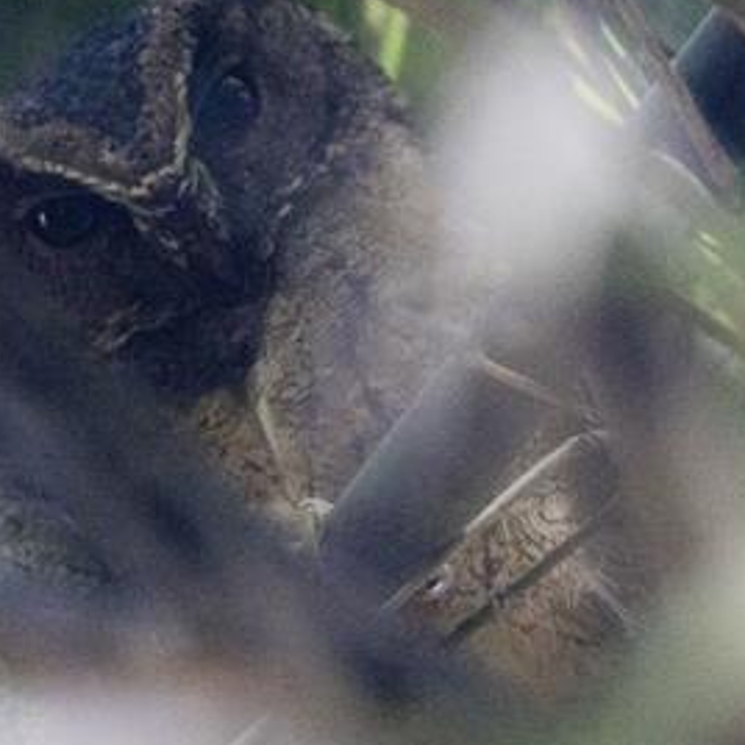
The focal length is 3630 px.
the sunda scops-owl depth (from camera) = 0.67 m
